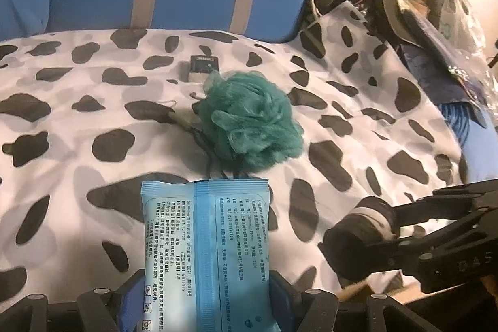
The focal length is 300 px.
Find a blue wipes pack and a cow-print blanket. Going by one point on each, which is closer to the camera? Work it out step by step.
Blue wipes pack: pixel (207, 266), depth: about 14.0 cm
Cow-print blanket: pixel (9, 120), depth: about 31.3 cm
Compare the depths: 14.0 < 31.3
Closer to the camera: blue wipes pack
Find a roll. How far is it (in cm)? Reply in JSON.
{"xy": [361, 237], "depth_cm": 17.7}
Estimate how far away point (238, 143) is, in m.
0.292
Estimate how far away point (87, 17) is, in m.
0.483
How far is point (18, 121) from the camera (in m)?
0.322
